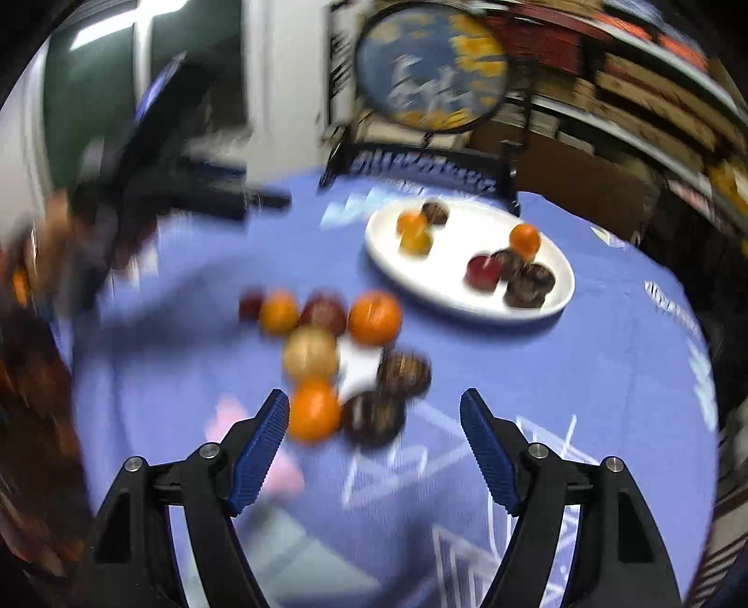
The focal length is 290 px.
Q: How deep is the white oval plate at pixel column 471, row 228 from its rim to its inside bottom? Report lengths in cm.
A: approx. 3.0 centimeters
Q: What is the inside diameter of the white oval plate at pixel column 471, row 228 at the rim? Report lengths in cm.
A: approx. 23.7 centimeters
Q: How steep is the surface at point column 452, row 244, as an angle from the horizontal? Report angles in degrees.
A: approx. 1°
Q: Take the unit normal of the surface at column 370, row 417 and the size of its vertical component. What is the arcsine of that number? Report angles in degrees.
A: approx. 70°
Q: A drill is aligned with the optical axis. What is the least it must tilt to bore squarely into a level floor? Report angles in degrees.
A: approx. 48°
